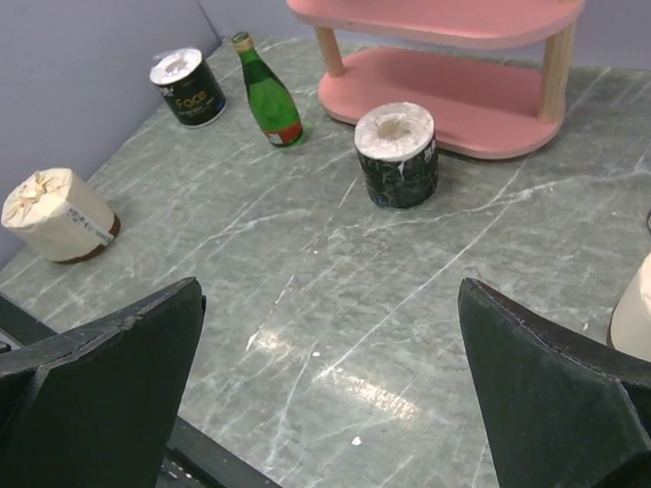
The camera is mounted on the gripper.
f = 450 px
range to the point at (120, 433)	0.099 m.
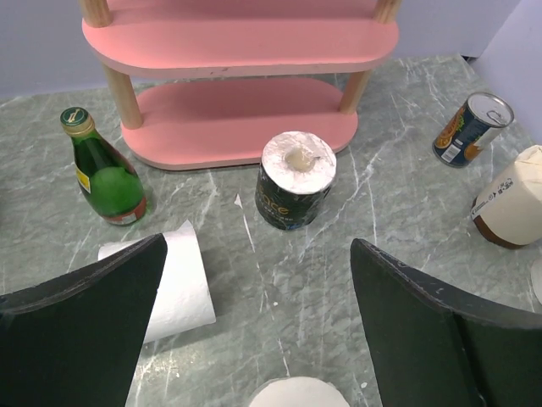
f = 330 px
range to the point at (429, 100)	0.675 m.
